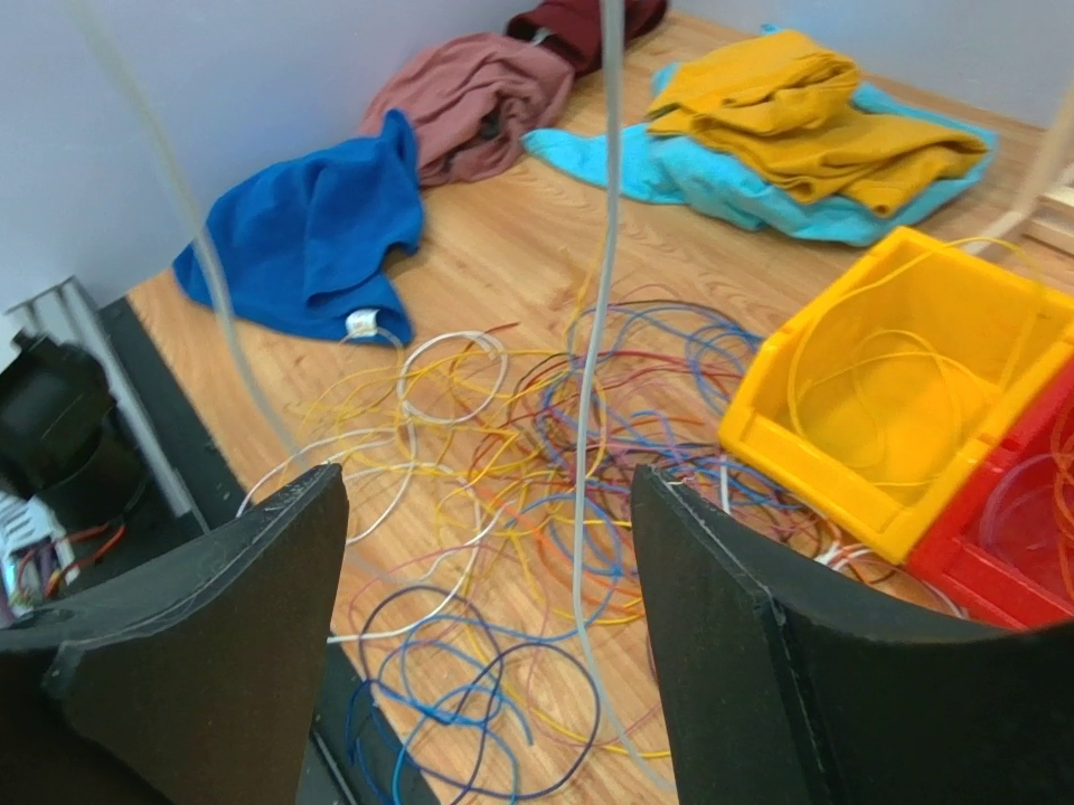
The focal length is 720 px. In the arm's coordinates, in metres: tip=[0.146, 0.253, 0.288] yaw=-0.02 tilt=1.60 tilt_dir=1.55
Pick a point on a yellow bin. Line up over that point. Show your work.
Yellow bin: at (897, 376)
Where the gripper would land: (587, 798)
Error right in the image: about 0.226 m
Error up in the image: about 0.242 m
Image right, in the arm's axes = (cos(yaw), sin(yaw)) = (cos(-0.02), sin(-0.02)) = (1.000, -0.020)
Image up, in the arm's axes = (-sin(yaw), cos(yaw)) = (0.020, 1.000)
Move = error right * image right + error up * image up = 0.226 * (1.000, -0.020) + 0.242 * (0.020, 1.000) = (0.231, 0.237) m
New position = tip + move = (0.146, 0.253) + (0.231, 0.237) = (0.377, 0.490) m
Distance to move = sqrt(0.231^2 + 0.237^2) = 0.331 m
Lined up already (within 0.02 m)? 0.331 >= 0.02, so no
